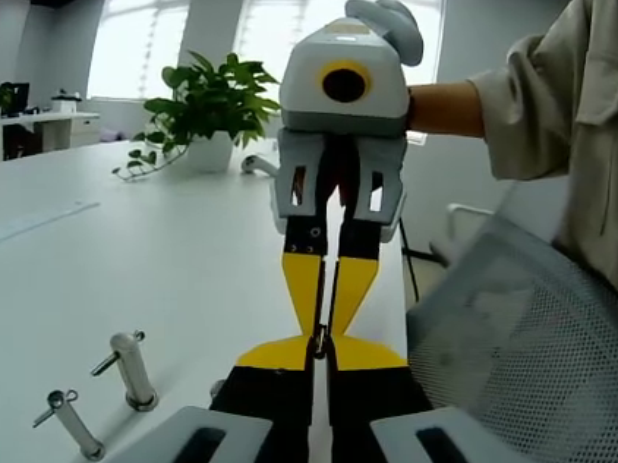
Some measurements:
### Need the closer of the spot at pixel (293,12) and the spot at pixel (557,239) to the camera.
The spot at pixel (557,239), it seems.

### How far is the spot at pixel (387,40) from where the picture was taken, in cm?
I'd say 15 centimeters.

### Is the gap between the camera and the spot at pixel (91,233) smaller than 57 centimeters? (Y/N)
Y

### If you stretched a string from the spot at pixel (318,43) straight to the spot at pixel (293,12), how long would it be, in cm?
Estimated: 268 centimeters.

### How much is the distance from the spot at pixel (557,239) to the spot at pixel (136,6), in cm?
approx 419 centimeters

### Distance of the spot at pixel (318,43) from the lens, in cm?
Maybe 13 centimeters.

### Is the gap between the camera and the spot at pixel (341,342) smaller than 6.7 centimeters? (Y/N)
N

